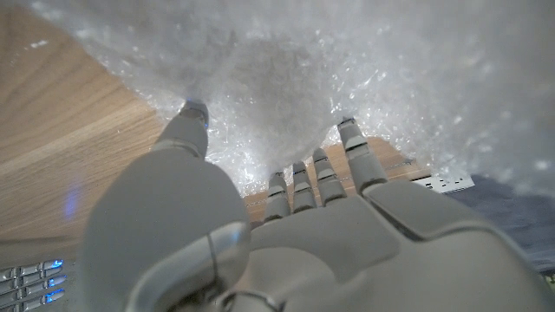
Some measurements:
Which lies at a shorter distance from the camera: the spot at (51, 208) or the spot at (82, 177)?
spot at (82, 177)
Which sits closer to the camera, the spot at (45, 241) or the spot at (43, 208), in this frame?
spot at (43, 208)
From where this photo was taken, how far away is the spot at (50, 198) (centimetres)? Round it.
20
I want to know how far the spot at (100, 184) is from the camera. In centimetres, please. Round it.
19
How distant is the spot at (100, 184) from the spot at (45, 241) (centimetres)? Round it.
27
Give me the range from the camera to the spot at (55, 100). In centimetres, please. Round it.
11
If you stretched a string from the spot at (51, 208) straight to the spot at (55, 100), how long would it be (centimetres)? Round it.
20
What is the direct line distance between the spot at (82, 177) and the spot at (50, 198) (centimetres)? Round it.
6
